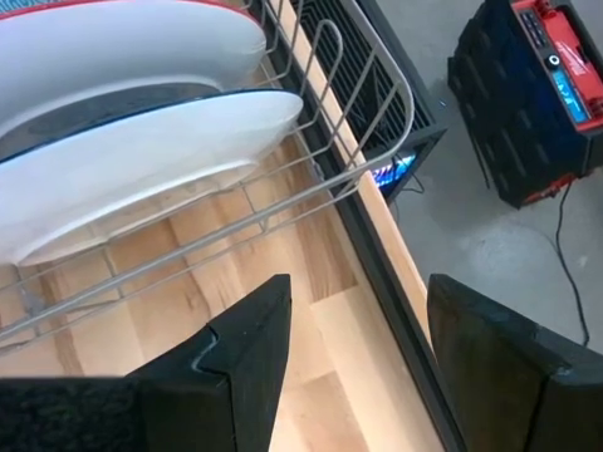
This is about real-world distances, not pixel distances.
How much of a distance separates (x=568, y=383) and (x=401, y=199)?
3.964 feet

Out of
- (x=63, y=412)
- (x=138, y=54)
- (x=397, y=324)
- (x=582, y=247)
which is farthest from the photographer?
(x=582, y=247)

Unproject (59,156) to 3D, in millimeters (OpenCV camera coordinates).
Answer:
(-82, -24, 145)

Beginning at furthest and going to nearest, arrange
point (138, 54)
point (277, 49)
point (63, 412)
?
point (277, 49), point (138, 54), point (63, 412)

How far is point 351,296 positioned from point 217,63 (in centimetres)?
20.0

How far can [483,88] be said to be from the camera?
1.136 meters

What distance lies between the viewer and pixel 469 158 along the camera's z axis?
4.140ft

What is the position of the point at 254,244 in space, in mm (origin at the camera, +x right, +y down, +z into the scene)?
(-38, 15, 343)

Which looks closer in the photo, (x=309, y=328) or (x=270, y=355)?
(x=270, y=355)

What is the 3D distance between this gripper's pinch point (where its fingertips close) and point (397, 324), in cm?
22.5

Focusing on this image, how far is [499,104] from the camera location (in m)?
1.091

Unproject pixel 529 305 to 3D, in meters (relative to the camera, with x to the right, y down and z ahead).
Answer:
(0.669, 0.234, 1.149)

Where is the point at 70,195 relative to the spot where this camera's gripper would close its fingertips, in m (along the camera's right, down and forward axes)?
(-0.109, -0.029, 0.058)

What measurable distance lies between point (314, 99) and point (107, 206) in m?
0.219

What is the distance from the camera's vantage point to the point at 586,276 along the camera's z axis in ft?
3.837

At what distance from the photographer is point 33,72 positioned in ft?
0.568

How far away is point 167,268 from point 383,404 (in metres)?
0.201

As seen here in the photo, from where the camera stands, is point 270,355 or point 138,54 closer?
point 270,355

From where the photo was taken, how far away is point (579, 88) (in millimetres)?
891

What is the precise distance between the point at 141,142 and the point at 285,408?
0.233 m

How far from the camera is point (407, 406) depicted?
312 mm

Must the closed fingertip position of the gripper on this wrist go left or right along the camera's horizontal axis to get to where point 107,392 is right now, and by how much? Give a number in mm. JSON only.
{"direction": "left", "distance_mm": 36}

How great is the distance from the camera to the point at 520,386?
2.44 inches

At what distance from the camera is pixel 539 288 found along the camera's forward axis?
1162 millimetres

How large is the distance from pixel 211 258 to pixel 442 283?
10.28 inches

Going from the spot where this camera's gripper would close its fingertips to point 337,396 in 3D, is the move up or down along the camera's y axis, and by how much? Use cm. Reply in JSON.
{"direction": "down", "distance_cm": 11.3}

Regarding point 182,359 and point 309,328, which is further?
point 309,328
